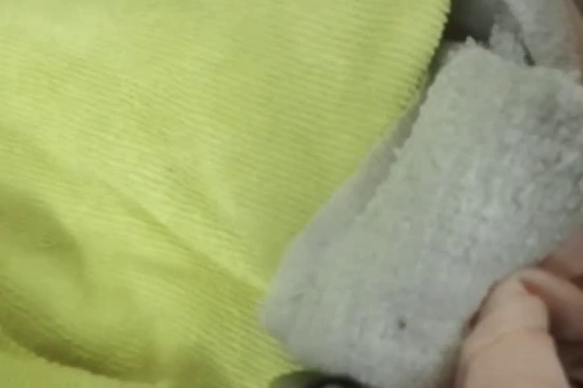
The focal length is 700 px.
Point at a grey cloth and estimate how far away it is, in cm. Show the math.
Position in the image: (461, 203)
Opposite edges: (352, 376), (572, 32)
Apparent size = sqrt((572 - 352)**2 + (376 - 32)**2) = 408 px
Actual size ~ 8.3 cm
Depth = focal length * actual size / apparent size = 700 * 8.3 / 408 = 14.2 cm
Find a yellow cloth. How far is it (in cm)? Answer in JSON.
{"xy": [99, 108], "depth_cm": 16.8}
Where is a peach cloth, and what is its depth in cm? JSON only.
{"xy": [518, 384], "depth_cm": 11.9}
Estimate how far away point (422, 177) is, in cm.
13.3
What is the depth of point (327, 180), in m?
0.148
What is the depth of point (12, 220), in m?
0.185
